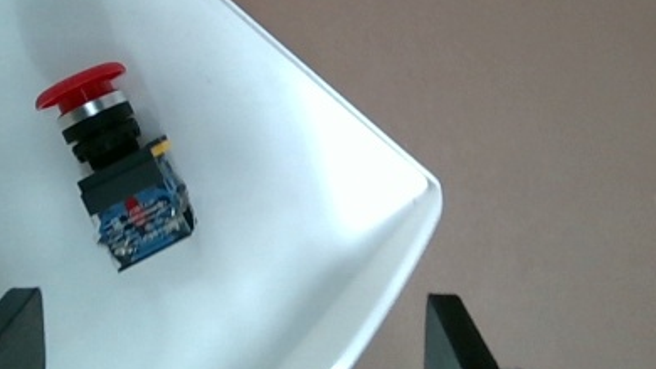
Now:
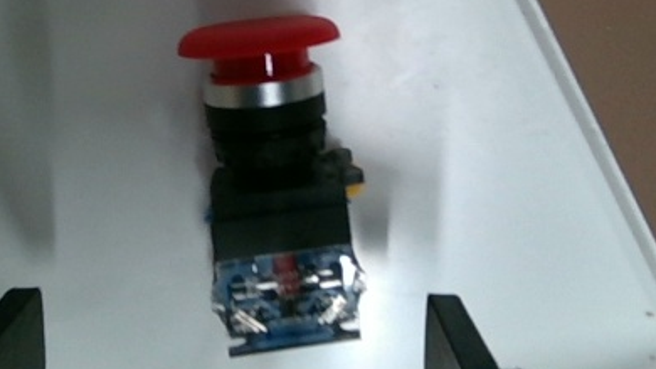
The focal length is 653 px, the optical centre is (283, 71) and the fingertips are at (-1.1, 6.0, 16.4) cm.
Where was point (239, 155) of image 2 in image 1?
[85, 150]
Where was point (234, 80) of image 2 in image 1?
[68, 109]
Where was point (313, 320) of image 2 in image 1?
[159, 233]
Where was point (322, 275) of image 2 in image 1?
[155, 203]
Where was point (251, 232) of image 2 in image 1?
[106, 191]
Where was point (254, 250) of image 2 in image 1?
[112, 201]
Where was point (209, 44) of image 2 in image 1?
[51, 97]
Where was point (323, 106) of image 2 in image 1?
[130, 109]
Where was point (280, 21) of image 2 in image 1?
[86, 71]
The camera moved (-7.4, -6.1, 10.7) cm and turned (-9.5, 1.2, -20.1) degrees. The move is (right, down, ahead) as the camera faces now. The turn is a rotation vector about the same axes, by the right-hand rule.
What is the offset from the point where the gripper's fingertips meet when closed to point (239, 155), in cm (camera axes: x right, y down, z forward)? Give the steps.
Match in image 1: (85, 150)
Lens distortion: small
Without the rotation = (85, 150) rotated by (9.5, -1.2, 20.1) degrees = (73, -32)
Shift in y = -32 − 155 = -187 px
Pixels from centre = -32 − 71 = -103 px
Depth = (focal length × move down − pixels from centre × move ahead) / shift = (653 × (-6.1) − (-103) × 10.7) / (-187) = (-3983.3 − (-1102.1)) / (-187) = -2881.2 / (-187) = 15.4 cm
Right of the camera = (x − centre x) × depth / focal length = (239 − 283) × 15.4 / 653 = -1.0 cm
Down from the camera = (y − centre y) × depth / focal length = (155 − 71) × 15.4 / 653 = 2.0 cm
Offset = (right, down, depth) − fingertips = (-1.0, 2.0, 15.4) − (-1.1, 6.0, 16.4) = (0.1, -4.0, -1.0) cm
Between the fingers? no
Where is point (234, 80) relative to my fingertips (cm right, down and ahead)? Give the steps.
Match in image 1: (68, 109)
Lens distortion: small
Without the rotation = (68, 109) rotated by (9.5, -1.2, 20.1) degrees = (69, -78)
Shift in x = 69 − 234 = -165 px
Pixels from centre = 69 − 283 = -214 px
Depth = (focal length × move right − pixels from centre × move ahead) / shift = (653 × (-7.4) − (-214) × 10.7) / (-165) = (-4832.2 − (-2289.8)) / (-165) = -2542.4 / (-165) = 15.4 cm
Right of the camera = (x − centre x) × depth / focal length = (234 − 283) × 15.4 / 653 = -1.2 cm
Down from the camera = (y − centre y) × depth / focal length = (80 − 71) × 15.4 / 653 = 0.2 cm
Offset = (right, down, depth) − fingertips = (-1.2, 0.2, 15.4) − (-1.1, 6.0, 16.4) = (-0.1, -5.8, -1.0) cm
Between the fingers? no
